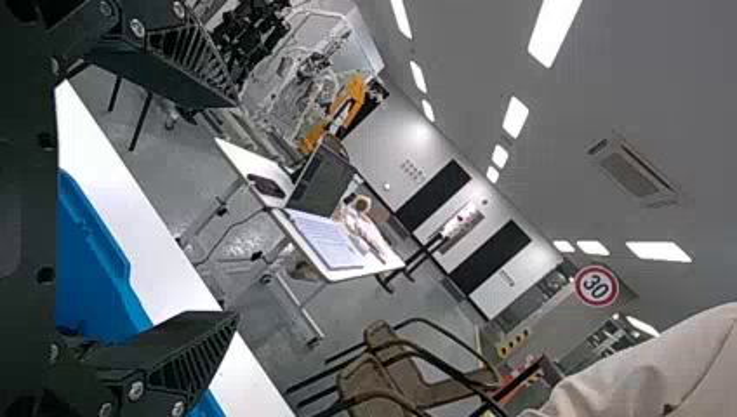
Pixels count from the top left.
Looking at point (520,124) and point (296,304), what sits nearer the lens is point (296,304).
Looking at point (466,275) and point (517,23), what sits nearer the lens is point (517,23).
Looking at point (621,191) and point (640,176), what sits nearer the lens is point (640,176).
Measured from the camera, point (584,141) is 4.07 m away.
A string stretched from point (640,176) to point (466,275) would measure 5.06 m.
